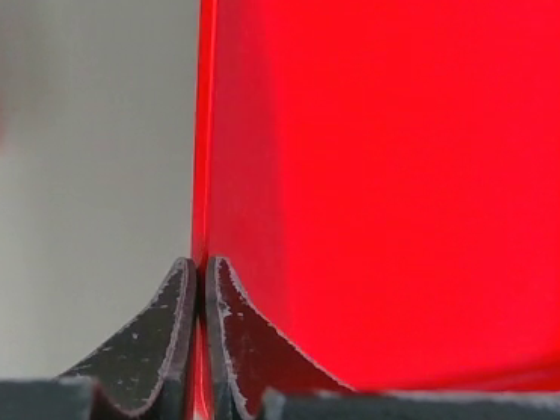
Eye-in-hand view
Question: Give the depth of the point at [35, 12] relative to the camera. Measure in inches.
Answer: 9.9 in

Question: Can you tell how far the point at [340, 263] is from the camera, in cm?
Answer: 19.1 cm

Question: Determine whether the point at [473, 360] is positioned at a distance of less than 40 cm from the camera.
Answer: yes

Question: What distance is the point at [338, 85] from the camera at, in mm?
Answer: 204 mm

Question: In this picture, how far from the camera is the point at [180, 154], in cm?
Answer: 26.3 cm

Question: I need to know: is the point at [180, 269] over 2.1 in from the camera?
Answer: yes

